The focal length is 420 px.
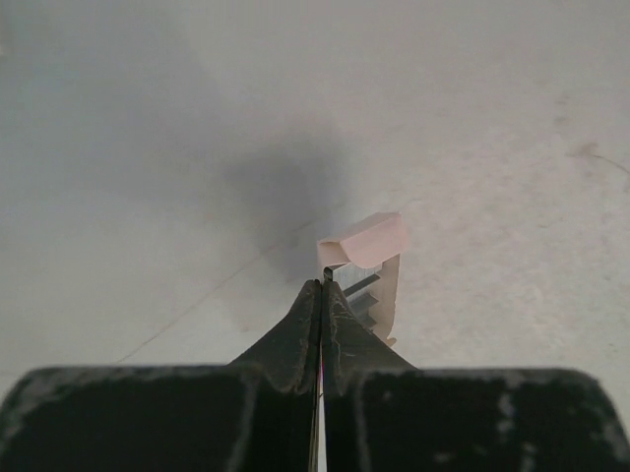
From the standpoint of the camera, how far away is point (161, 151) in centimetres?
15.5

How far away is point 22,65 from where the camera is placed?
13.6 cm

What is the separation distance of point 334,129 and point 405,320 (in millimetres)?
103

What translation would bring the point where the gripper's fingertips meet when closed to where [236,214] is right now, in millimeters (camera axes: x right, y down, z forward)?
(-34, -27, 21)

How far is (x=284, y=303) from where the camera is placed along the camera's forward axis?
0.193 meters

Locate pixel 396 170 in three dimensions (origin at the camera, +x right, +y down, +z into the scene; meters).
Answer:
(0.034, -0.027, 0.174)

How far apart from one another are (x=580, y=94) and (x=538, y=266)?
8.4cm

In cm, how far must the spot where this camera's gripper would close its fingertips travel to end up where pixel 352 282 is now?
1.7

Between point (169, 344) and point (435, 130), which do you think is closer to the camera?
point (435, 130)

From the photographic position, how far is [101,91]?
0.143 meters

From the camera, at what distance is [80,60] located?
0.138 m

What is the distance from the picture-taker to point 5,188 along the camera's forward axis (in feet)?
0.496

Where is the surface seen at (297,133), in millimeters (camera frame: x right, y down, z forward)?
(-6, -39, 160)

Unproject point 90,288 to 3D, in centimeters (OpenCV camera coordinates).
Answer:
(-9.2, 2.1, 17.4)

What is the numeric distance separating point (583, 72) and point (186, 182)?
0.165 metres

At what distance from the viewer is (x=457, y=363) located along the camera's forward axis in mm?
231

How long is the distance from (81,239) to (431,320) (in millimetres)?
163

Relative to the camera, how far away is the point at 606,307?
233 millimetres

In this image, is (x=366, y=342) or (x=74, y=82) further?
(x=74, y=82)

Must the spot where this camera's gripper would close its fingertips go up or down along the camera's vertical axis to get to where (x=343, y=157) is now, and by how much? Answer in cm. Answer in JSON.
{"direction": "up", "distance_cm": 4.9}

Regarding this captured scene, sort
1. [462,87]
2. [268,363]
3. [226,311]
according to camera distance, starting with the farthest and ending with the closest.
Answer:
[226,311] > [462,87] > [268,363]

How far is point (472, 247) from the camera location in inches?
7.78

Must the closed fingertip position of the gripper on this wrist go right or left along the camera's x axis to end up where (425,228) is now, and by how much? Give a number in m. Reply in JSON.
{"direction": "right", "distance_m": 0.047}

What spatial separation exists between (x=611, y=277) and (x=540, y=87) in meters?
0.122

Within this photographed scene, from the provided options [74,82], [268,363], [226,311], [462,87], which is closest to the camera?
[268,363]

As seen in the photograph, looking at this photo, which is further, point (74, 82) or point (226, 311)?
point (226, 311)

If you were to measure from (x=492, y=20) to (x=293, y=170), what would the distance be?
9.2 centimetres
